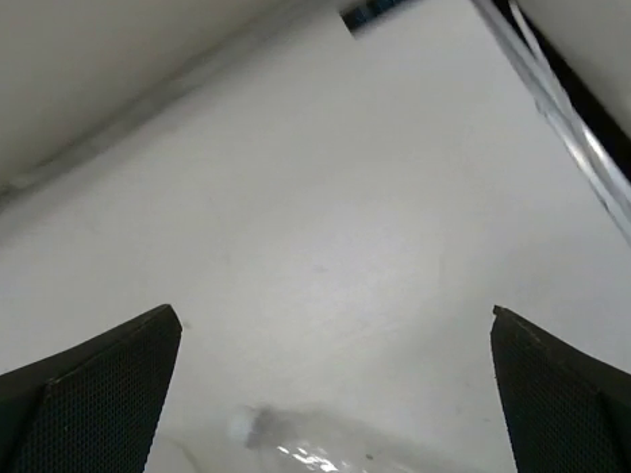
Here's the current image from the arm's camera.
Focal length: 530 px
hey which is further back, the spot at pixel (353, 2) or the spot at pixel (333, 349) the spot at pixel (353, 2)
Range to the spot at pixel (611, 275)? 427 millimeters
Which one is closer up, the spot at pixel (81, 116) or the spot at pixel (29, 60)? the spot at pixel (29, 60)
The spot at pixel (379, 334) and the spot at pixel (81, 116): distance? 386 millimeters
Need depth of the spot at pixel (491, 276) from the camera. 453 millimeters
